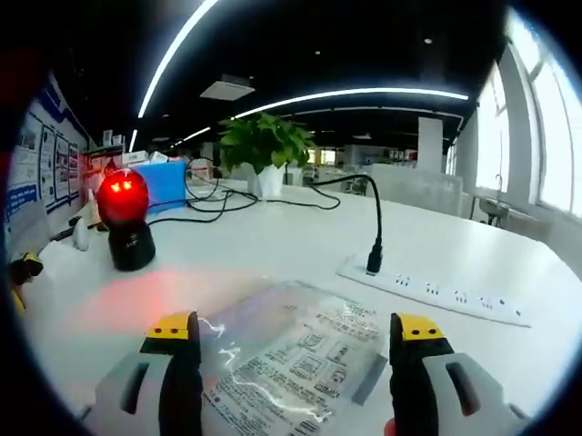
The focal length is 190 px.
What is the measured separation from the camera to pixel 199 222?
1.318ft

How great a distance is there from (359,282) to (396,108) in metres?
5.02

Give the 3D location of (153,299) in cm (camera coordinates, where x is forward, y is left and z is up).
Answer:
(15.2, 16.3, -8.2)

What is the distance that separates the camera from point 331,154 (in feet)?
17.46

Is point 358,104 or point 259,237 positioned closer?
point 259,237

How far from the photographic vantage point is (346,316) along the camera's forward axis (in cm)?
14.6

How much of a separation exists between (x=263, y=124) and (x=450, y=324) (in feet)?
2.15

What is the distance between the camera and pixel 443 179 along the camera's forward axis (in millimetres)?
644

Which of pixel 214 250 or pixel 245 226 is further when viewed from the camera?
pixel 245 226

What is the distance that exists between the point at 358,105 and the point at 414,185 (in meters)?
4.41

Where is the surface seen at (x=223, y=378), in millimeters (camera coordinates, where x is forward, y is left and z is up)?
(85, 50, -97)

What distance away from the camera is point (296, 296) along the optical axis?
175 millimetres

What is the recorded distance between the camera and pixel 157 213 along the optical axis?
1.520ft

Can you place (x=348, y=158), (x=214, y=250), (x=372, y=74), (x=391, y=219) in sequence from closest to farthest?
1. (x=214, y=250)
2. (x=391, y=219)
3. (x=372, y=74)
4. (x=348, y=158)

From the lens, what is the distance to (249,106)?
421.2cm

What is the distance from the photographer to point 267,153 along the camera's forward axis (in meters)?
0.59

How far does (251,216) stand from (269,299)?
0.31m

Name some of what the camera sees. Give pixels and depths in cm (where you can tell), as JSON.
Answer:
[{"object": "power strip", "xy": [436, 292], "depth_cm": 18.0}, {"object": "potted plant", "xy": [263, 146], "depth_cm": 58.5}, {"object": "worktop", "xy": [272, 245], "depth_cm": 30.6}, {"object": "scanner", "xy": [125, 218]}, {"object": "clear-bagged sheet goods", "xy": [300, 359]}]
